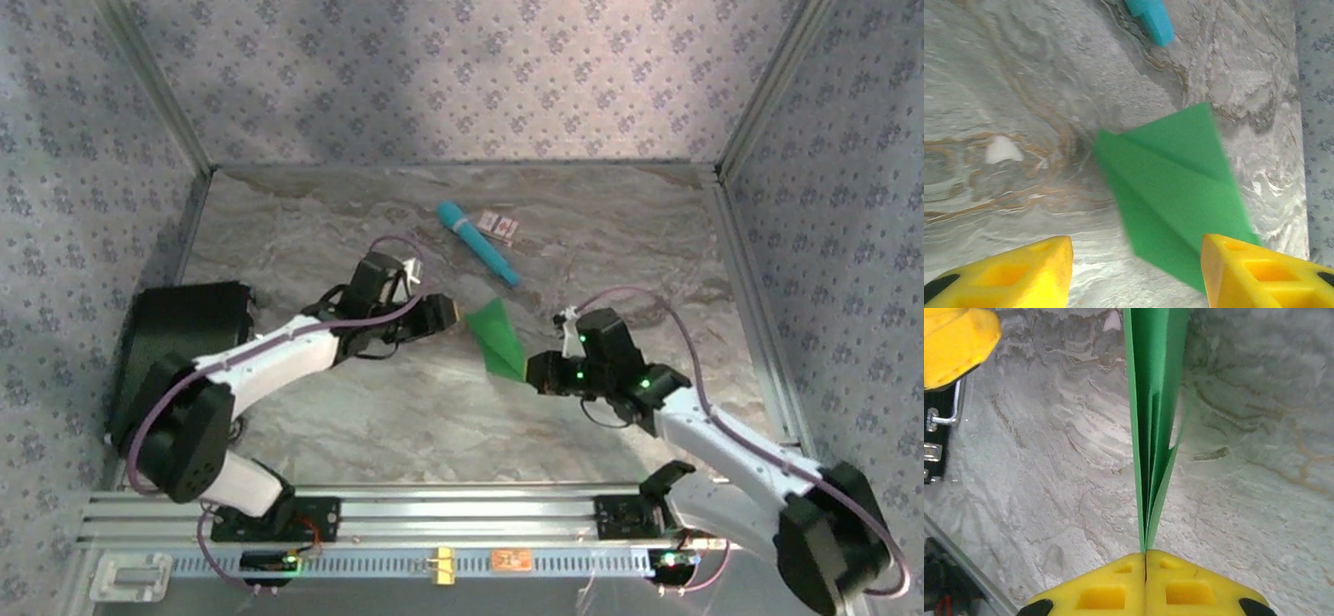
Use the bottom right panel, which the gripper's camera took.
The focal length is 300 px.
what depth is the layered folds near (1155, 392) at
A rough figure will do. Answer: 0.10 m.
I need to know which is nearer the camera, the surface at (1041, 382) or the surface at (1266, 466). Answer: The surface at (1266, 466) is in front.
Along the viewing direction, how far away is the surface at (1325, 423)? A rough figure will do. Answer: Around 0.14 m.
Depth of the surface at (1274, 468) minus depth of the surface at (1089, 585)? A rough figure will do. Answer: Roughly 0.09 m farther from the camera.
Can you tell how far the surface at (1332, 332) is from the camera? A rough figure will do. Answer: Around 0.14 m.
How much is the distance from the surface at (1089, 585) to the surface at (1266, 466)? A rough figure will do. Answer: My estimate is 0.13 m.
